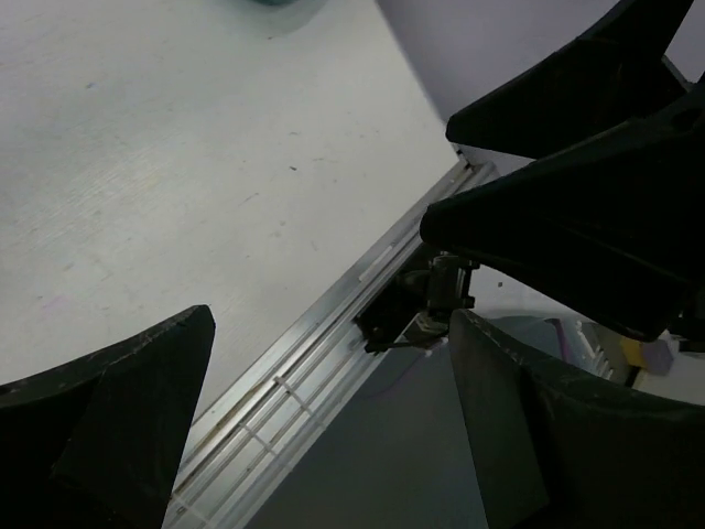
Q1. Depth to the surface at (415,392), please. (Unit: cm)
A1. That's 65.8 centimeters.

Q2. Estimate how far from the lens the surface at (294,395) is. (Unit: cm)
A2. Roughly 54.8 centimeters from the viewpoint.

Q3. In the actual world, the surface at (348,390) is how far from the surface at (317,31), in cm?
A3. It's about 49.1 centimeters.

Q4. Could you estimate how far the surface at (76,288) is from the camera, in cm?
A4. Approximately 42.2 centimeters.

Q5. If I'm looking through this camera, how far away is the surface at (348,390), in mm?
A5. Around 594 millimeters.

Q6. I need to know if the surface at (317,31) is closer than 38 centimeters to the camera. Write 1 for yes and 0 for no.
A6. 0

